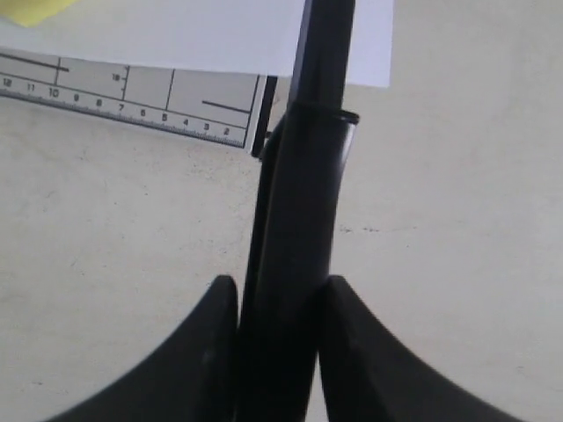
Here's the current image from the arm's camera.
The point at x=300, y=293 has a depth from the camera of 101 mm.
The distance of the point at x=551, y=229 from the point at x=415, y=98 is about 125 mm.
Of the point at x=196, y=312 and the point at x=115, y=198, the camera is farther from the point at x=115, y=198.
Looking at the point at x=415, y=98 and the point at x=305, y=245, the one further back is the point at x=415, y=98.
The depth of the point at x=358, y=377 is 75 mm.
The distance from the camera to the point at x=551, y=229 is 280 mm.
